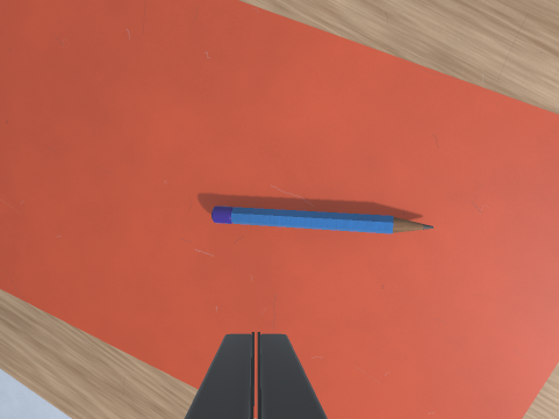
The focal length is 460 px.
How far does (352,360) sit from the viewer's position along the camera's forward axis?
25.2 cm

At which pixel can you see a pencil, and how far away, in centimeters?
(314, 219), 22.8 centimeters

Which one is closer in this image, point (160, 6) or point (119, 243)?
point (160, 6)

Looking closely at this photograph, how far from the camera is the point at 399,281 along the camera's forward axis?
236 millimetres

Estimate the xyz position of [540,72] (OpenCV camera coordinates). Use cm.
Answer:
(11.1, -5.9, 20.0)

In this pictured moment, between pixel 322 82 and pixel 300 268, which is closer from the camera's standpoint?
pixel 322 82

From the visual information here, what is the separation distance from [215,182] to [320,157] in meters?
0.057

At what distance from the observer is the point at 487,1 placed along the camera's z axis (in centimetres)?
19.7

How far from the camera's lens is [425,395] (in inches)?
9.78

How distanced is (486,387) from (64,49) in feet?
0.915

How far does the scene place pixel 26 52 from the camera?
0.806 ft

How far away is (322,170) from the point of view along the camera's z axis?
22.9 centimetres

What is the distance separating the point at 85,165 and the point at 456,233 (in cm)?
19.8

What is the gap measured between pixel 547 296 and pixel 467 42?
0.401 feet

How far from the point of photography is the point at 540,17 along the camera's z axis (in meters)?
0.195

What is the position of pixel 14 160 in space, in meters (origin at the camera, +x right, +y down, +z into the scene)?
(-0.155, -0.029, 0.264)

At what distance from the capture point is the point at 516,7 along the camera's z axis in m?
0.196
